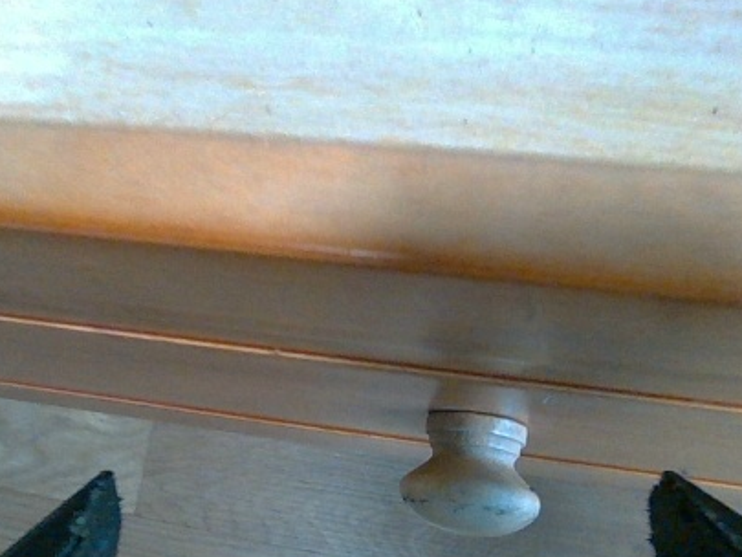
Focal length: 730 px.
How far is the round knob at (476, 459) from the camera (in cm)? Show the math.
Real size ≈ 2.1 cm
Endpoints: (464, 535), (484, 414)
Size in pixels = √((484 - 464)² + (535 - 414)²) = 123 px
Distance from the camera = focal length · real size / size in pixels = 730 · 2.1 / 123 = 12.5 cm
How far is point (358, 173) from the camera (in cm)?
7.4
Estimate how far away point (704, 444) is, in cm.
12.1
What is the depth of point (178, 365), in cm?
13.3
